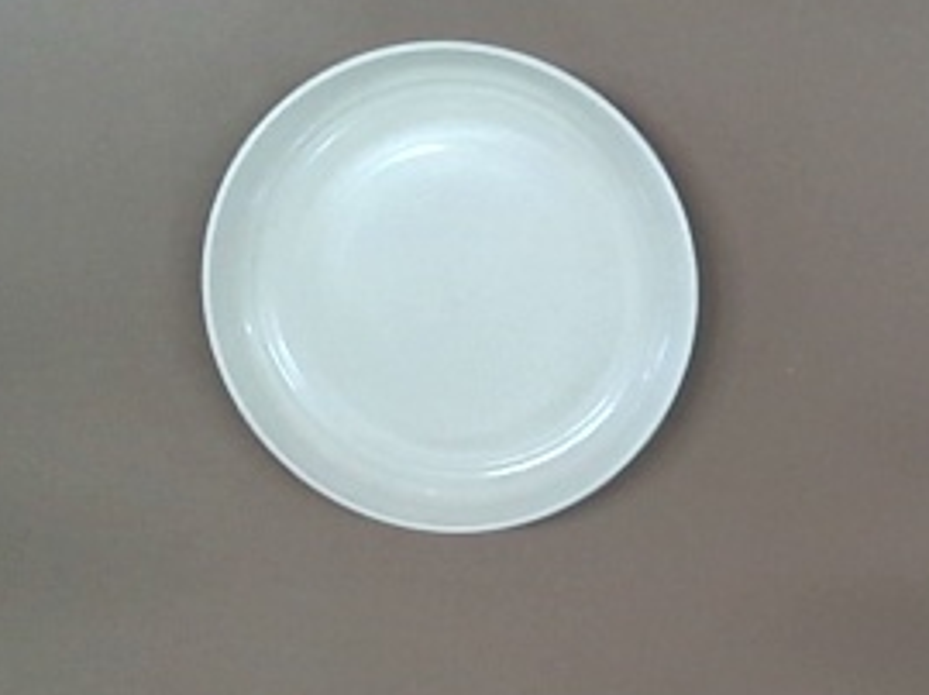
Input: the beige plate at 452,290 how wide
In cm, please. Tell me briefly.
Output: The width across the beige plate at 452,290 works out to 20.1 cm.
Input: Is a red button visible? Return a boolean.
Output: false
